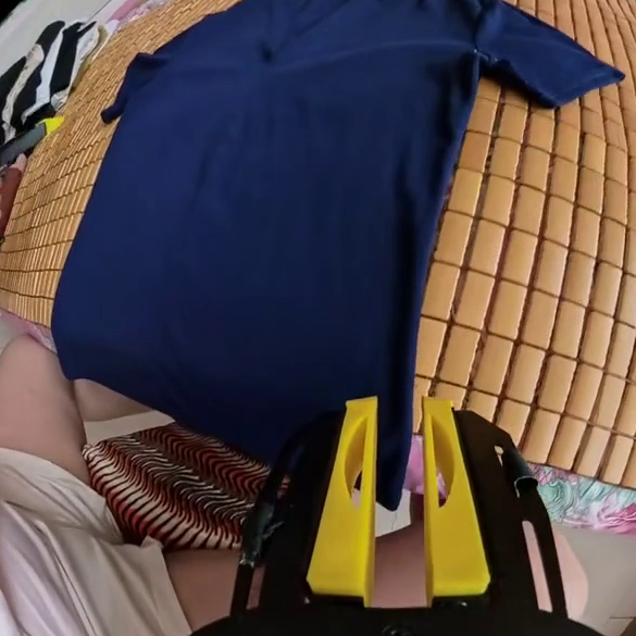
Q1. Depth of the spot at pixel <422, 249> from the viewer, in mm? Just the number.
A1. 191

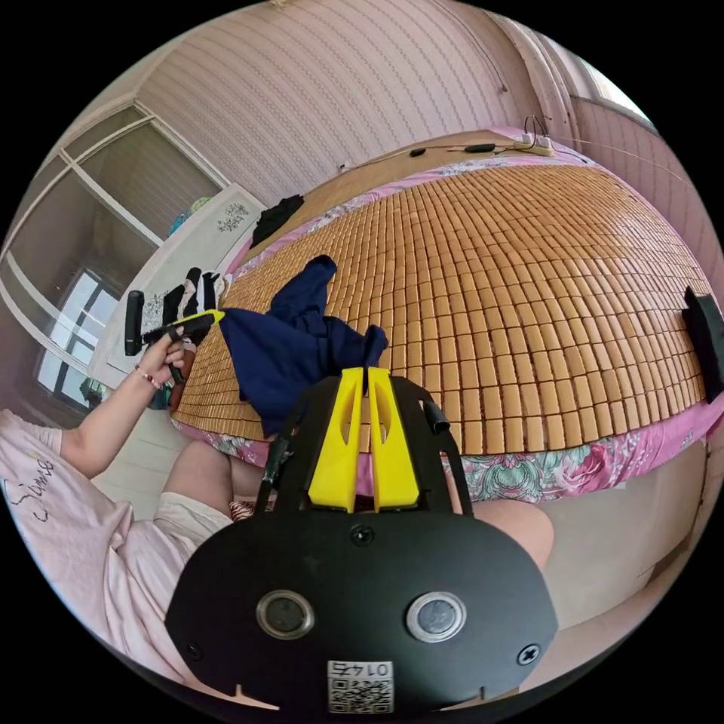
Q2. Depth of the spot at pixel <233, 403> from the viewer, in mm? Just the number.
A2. 456

